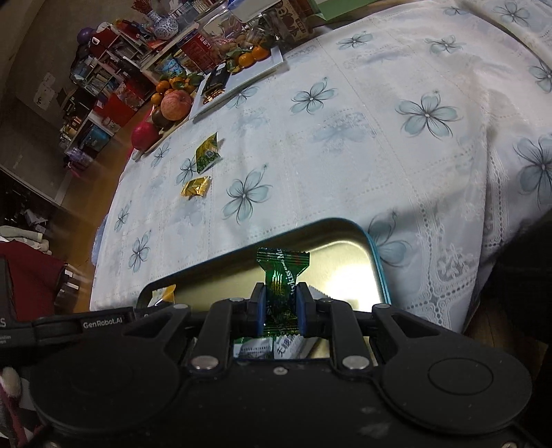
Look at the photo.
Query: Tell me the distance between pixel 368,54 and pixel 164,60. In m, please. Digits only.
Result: 2.441
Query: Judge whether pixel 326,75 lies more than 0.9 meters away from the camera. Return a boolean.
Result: false
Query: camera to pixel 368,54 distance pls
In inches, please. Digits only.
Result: 13.4
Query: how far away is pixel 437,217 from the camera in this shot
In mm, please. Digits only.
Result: 209
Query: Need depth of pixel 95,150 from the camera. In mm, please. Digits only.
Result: 2714
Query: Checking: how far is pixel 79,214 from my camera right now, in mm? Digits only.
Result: 2239
